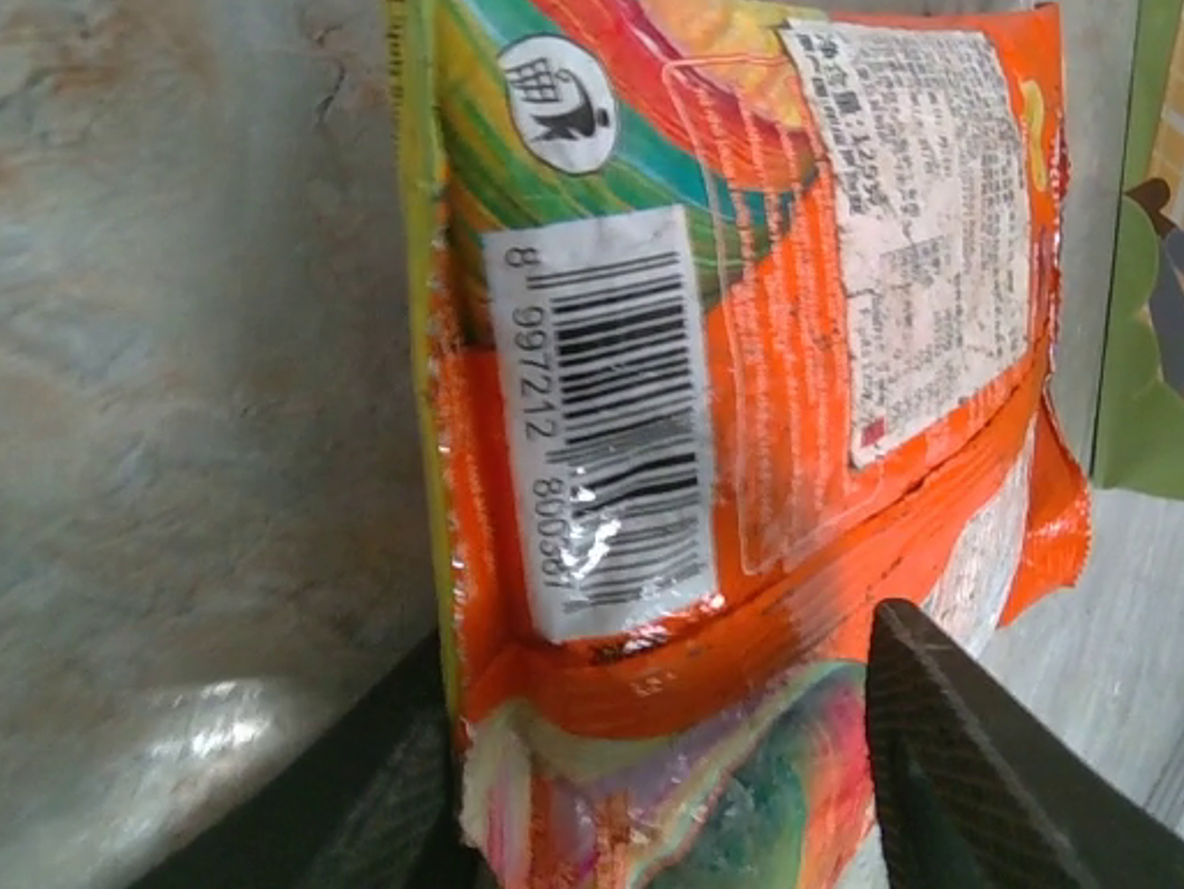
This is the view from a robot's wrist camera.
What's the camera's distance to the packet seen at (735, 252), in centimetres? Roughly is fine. 8
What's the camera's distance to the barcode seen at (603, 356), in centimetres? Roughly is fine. 7
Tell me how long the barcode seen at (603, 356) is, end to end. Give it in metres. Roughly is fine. 0.04
